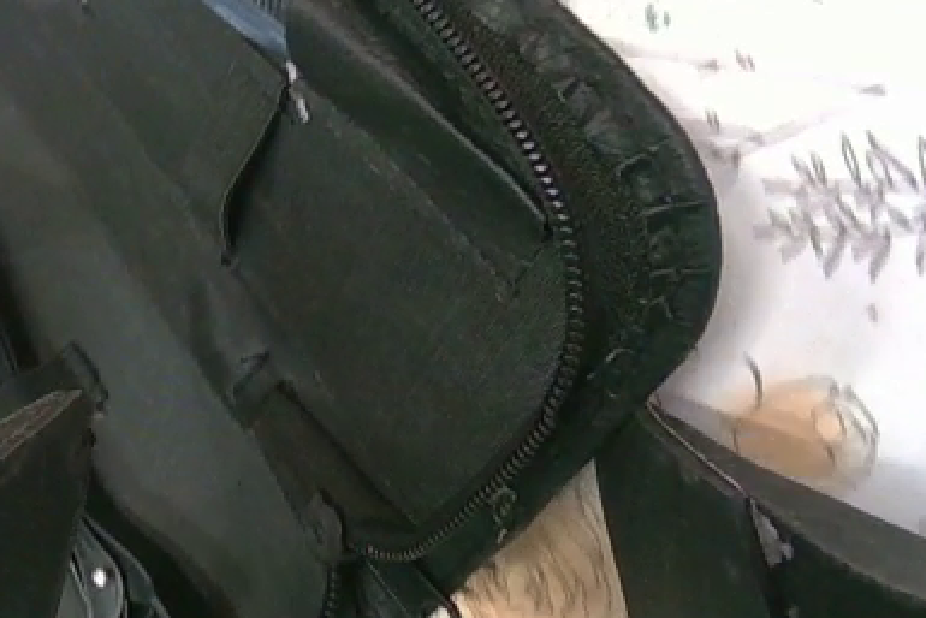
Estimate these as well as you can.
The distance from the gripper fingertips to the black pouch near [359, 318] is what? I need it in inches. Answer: 1.0 in, roughly.
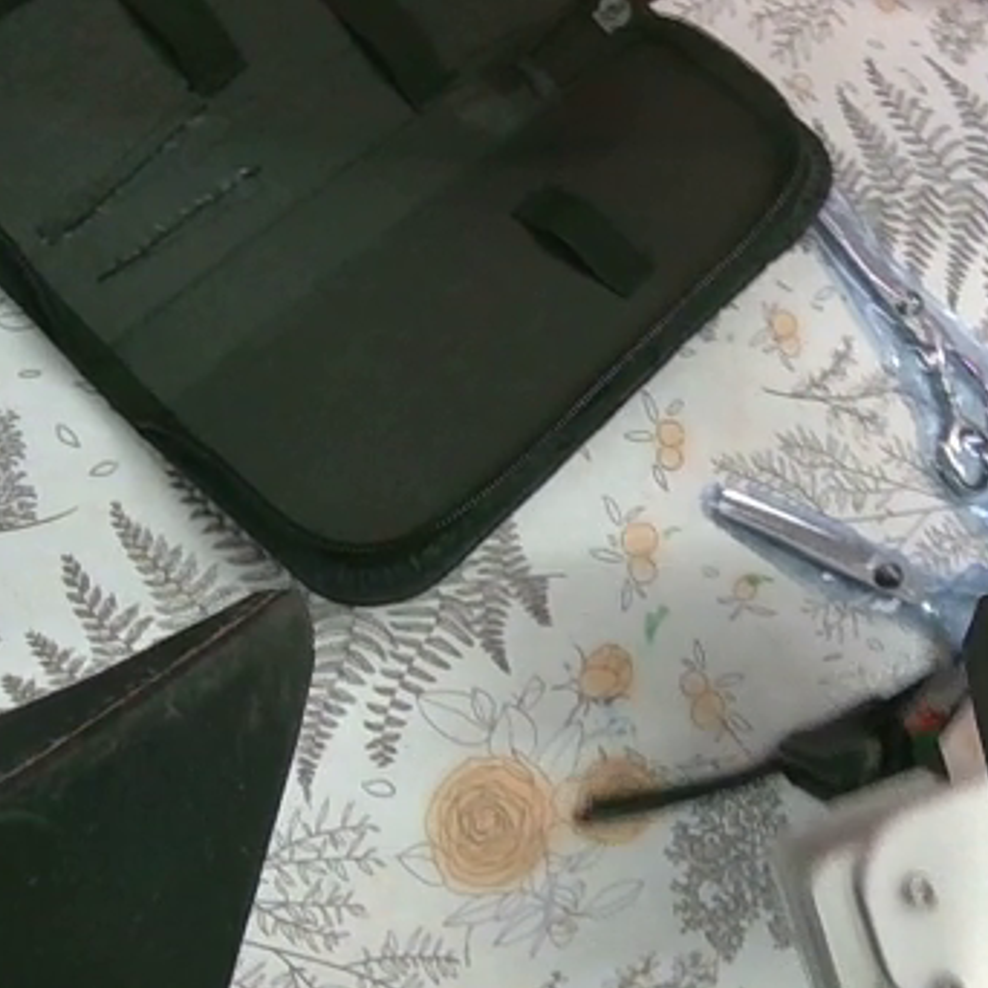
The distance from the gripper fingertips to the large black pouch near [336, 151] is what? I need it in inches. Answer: 9.0 in, roughly.
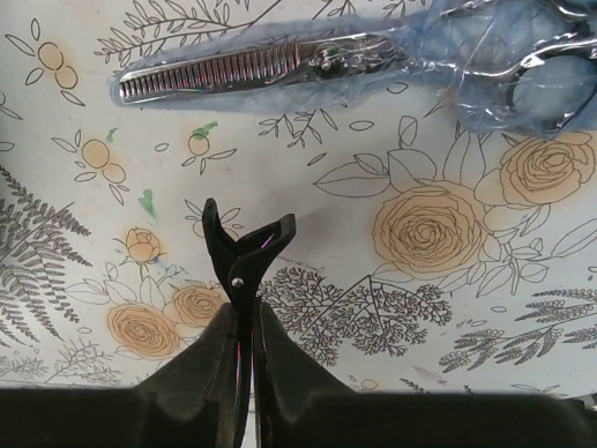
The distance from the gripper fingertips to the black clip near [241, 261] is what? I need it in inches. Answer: 1.0 in, roughly.
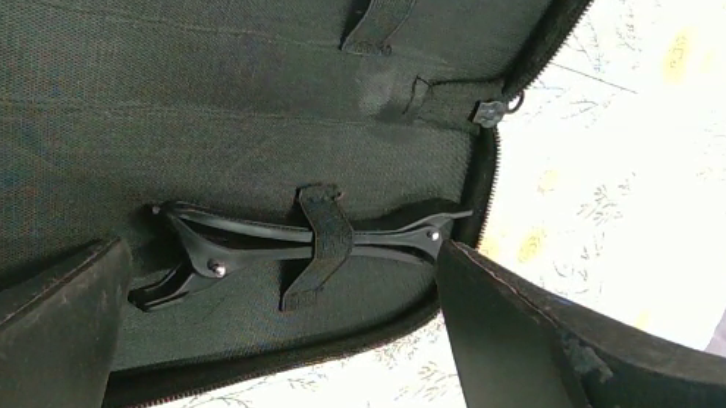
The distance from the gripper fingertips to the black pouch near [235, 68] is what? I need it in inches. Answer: 2.0 in, roughly.
